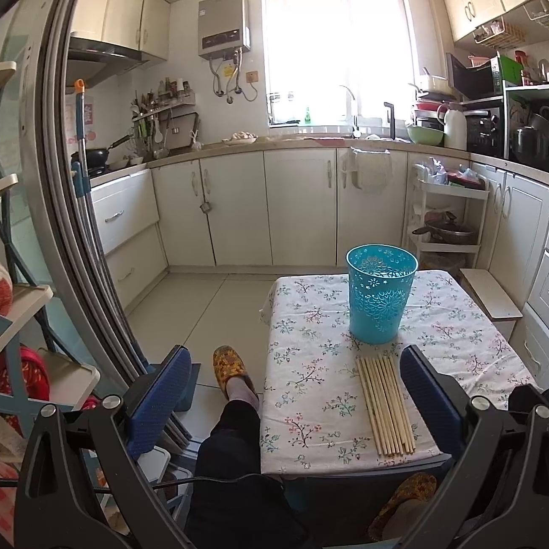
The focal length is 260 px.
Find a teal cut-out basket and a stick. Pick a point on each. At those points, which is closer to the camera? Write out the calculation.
Teal cut-out basket: pixel (371, 311), depth ≈ 43.3 cm
Stick: pixel (371, 416), depth ≈ 32.9 cm
Compare the depths: 32.9 < 43.3
Answer: stick
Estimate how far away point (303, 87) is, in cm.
147.8
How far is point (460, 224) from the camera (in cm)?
116.6
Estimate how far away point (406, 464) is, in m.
0.255
